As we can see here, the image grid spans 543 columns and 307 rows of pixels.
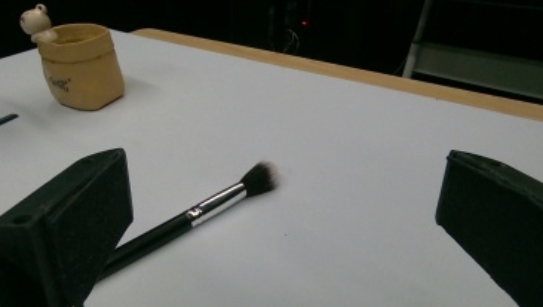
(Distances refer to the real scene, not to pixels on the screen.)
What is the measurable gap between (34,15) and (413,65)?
1531 millimetres

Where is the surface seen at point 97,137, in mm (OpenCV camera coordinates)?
(-171, -16, 307)

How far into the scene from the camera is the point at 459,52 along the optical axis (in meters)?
1.445

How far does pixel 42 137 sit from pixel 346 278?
0.307 meters

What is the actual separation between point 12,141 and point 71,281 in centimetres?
32.3

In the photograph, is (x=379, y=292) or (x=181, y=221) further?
(x=181, y=221)

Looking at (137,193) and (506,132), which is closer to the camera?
(137,193)

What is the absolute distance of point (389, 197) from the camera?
0.805 ft

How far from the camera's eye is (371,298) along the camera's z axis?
18.1 cm

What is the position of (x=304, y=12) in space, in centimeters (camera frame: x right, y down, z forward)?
(20.1, -85.4, 194.6)

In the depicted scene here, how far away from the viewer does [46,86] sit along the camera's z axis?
0.398m

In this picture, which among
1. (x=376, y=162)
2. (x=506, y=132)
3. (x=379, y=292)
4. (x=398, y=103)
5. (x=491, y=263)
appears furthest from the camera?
(x=398, y=103)

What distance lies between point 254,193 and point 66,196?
0.590ft

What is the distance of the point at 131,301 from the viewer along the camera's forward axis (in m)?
0.176

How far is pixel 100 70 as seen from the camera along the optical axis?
13.15 inches

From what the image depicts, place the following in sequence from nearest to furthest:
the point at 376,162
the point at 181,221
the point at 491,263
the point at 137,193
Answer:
the point at 491,263
the point at 181,221
the point at 137,193
the point at 376,162

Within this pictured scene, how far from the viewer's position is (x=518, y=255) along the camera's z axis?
7.3 centimetres

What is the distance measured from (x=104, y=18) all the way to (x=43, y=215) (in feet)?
3.730

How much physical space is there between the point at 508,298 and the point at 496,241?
0.470ft

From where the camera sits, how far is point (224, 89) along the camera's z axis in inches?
15.44

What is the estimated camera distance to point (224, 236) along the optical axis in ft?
0.701

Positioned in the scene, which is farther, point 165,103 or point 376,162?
point 165,103

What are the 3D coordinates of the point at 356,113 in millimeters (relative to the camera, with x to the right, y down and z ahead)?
(90, -43, 348)
